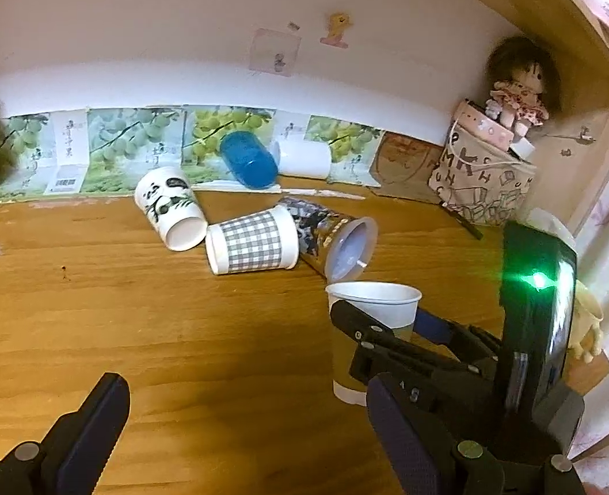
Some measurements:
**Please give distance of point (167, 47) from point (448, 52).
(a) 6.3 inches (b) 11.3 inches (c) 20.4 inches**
(c) 20.4 inches

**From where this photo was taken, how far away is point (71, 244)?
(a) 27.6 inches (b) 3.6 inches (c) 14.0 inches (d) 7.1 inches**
(c) 14.0 inches

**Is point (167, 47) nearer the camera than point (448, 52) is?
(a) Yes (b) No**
(a) Yes

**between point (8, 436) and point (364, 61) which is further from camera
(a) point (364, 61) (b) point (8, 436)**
(a) point (364, 61)

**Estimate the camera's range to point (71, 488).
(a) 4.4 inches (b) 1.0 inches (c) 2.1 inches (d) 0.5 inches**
(c) 2.1 inches

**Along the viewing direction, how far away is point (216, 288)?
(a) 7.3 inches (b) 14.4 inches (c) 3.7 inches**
(b) 14.4 inches

